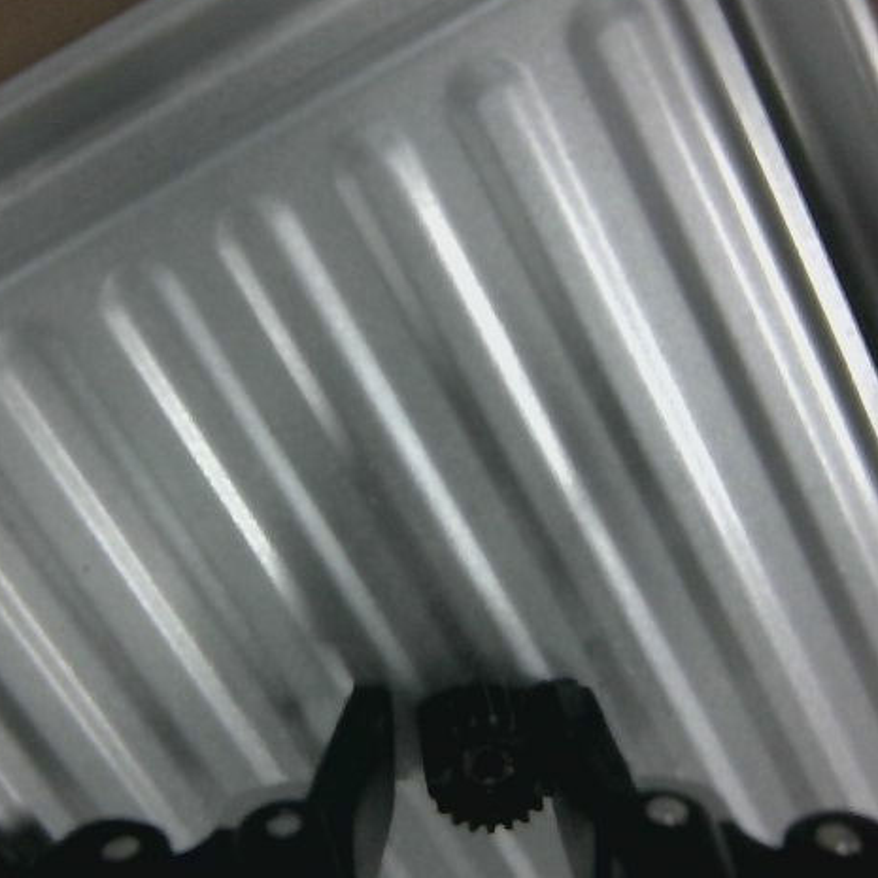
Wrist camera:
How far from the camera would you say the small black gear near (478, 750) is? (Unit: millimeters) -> 144 millimeters
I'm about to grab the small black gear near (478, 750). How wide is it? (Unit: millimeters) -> 18 millimeters
